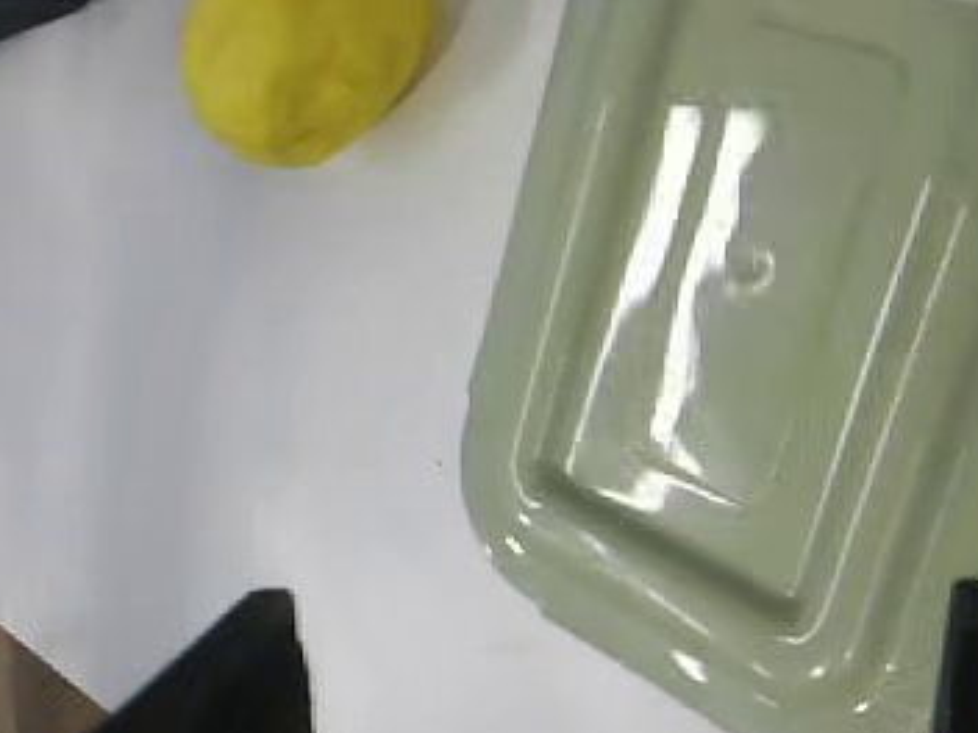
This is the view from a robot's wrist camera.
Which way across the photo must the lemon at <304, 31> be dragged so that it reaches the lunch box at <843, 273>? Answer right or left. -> right
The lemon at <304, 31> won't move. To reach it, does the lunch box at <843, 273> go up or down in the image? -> up
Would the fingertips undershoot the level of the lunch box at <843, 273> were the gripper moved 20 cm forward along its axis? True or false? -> False
